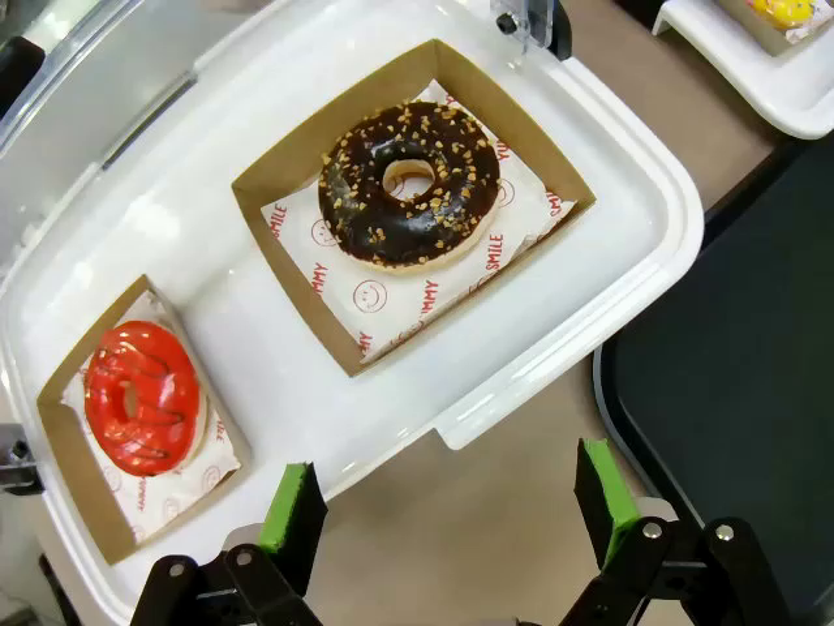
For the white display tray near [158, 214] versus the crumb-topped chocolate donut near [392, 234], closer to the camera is the crumb-topped chocolate donut.
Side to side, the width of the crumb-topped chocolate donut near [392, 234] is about 9.0 centimetres.
